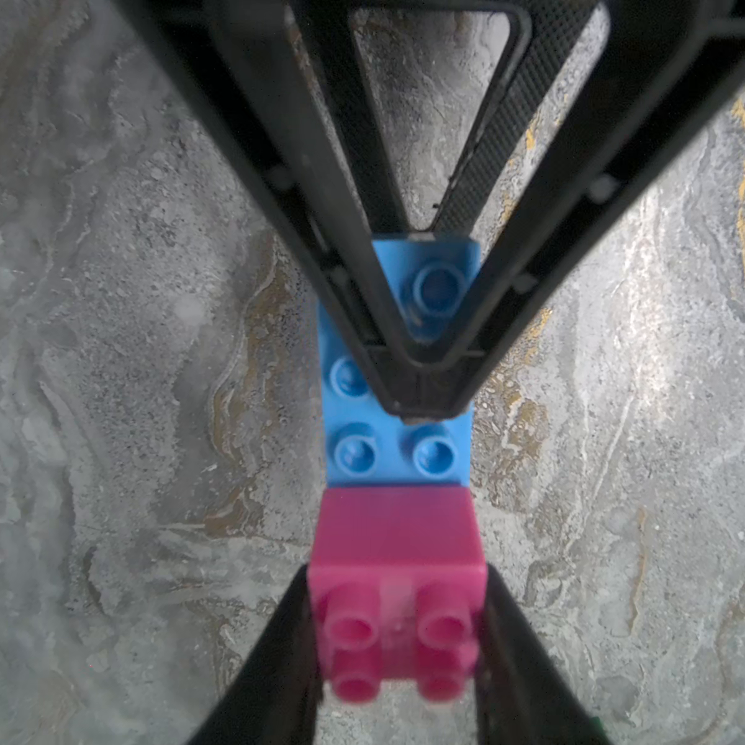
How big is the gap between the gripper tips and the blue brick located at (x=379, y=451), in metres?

It measures 0.033 metres.

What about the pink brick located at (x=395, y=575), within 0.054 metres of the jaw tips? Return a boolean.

true

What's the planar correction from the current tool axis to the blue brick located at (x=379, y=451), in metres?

Move 0.005 metres to the left and 0.032 metres up.

